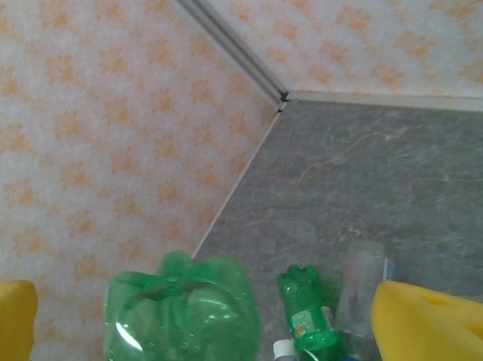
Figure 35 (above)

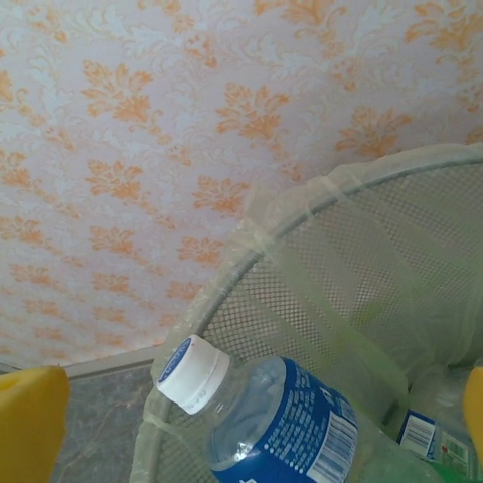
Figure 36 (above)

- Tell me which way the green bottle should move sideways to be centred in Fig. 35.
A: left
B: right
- A
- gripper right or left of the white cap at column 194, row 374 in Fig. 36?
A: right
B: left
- A
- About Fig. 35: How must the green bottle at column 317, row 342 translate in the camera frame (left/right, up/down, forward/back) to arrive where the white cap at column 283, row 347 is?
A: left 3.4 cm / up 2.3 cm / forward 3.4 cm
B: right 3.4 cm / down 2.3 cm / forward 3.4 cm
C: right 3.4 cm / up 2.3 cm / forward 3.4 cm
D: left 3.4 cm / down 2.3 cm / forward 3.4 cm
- D
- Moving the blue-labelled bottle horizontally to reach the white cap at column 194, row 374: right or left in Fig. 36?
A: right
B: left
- B
